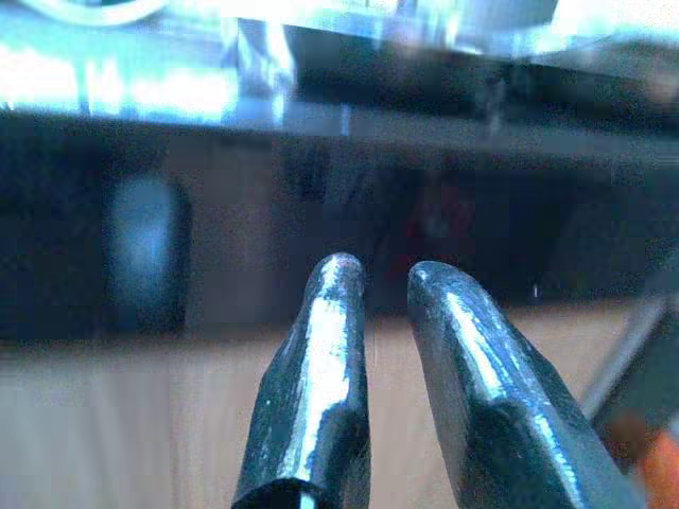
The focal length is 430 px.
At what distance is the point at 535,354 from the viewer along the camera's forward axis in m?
0.07

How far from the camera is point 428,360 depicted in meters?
0.09

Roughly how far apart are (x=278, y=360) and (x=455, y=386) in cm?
2.8

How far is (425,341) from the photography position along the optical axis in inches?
3.33

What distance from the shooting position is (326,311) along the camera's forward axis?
0.07 meters

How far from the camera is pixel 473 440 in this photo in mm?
62

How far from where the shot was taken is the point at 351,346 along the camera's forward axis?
66 millimetres

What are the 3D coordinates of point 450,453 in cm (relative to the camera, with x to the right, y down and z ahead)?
(1.8, 3.4, 7.1)

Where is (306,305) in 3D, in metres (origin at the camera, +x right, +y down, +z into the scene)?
(-0.006, 0.010, 0.077)

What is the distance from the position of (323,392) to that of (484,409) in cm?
2.3

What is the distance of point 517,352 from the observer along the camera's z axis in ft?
0.21

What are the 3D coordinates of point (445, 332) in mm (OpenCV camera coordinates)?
(17, 14, 72)

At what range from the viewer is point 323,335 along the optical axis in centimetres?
6.6

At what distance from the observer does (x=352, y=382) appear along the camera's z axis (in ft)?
0.20
